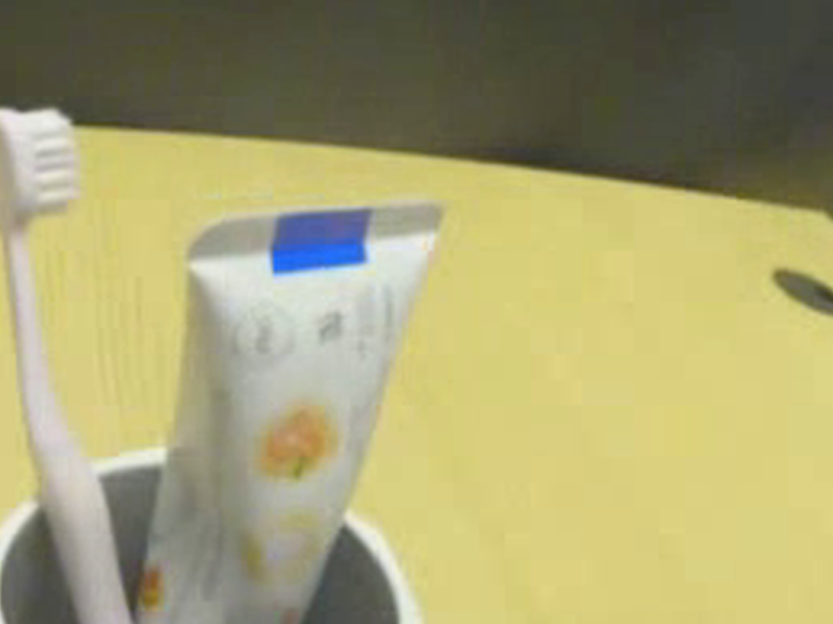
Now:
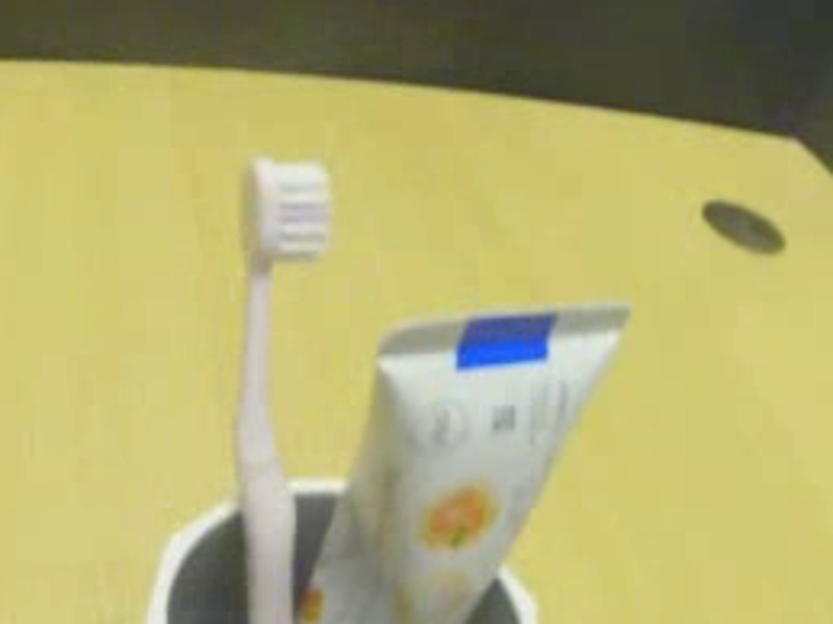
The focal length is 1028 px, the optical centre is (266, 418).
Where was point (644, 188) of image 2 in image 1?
[719, 258]
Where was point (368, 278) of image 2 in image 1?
[522, 344]
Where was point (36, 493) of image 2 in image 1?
hidden
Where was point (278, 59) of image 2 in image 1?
[371, 137]
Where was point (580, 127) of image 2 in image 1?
[648, 205]
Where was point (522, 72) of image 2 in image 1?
[593, 153]
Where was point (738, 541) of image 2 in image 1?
out of view
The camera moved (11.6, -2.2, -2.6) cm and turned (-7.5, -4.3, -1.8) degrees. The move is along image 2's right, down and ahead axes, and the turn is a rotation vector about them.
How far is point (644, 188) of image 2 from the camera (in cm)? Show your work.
Match in image 1: (719, 258)
Lens distortion: too large to triangulate
Depth by eye ≈ 63.4 cm
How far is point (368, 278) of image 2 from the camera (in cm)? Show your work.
Match in image 1: (522, 344)
Lens distortion: too large to triangulate
Depth by eye ≈ 50.6 cm
